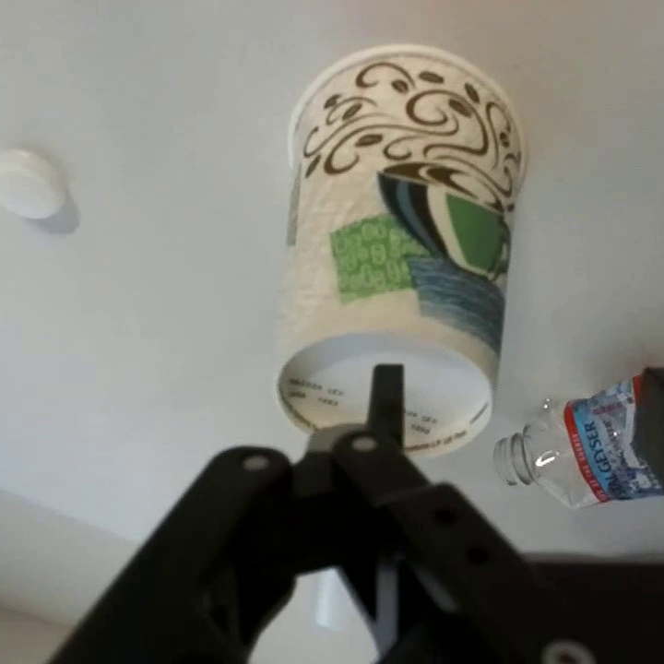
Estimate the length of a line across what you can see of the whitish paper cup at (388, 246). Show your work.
True span ≈ 6.5 cm
Edge pixels: (287, 233), (508, 262)
Span in pixels = sqrt((508 - 287)^2 + (262 - 233)^2) = 223 px
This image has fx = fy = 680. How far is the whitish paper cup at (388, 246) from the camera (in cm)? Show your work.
Distance from the camera = focal length * true span / span in pixels = 680 * 6.5 / 223 = 19.8 cm
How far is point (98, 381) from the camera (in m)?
0.377
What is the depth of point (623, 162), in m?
0.252
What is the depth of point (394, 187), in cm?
18.5
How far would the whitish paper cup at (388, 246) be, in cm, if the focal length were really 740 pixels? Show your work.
Distance from the camera = focal length * true span / span in pixels = 740 * 6.5 / 223 = 21.6 cm
